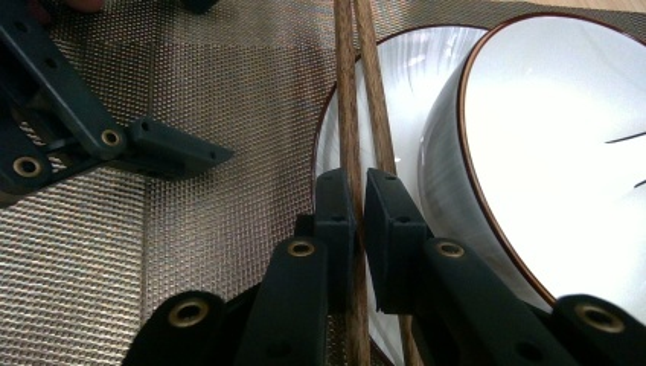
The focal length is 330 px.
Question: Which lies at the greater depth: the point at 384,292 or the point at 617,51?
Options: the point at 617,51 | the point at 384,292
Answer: the point at 617,51

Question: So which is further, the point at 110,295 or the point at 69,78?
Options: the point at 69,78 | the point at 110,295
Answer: the point at 110,295

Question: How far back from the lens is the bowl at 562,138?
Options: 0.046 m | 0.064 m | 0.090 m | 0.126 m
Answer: 0.126 m

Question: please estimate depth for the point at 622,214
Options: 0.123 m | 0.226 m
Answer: 0.123 m

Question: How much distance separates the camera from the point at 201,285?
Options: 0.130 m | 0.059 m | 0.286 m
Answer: 0.130 m

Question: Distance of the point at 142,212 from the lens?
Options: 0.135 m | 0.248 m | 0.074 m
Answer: 0.135 m

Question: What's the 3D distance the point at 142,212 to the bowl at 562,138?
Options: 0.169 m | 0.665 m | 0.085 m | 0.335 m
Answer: 0.169 m

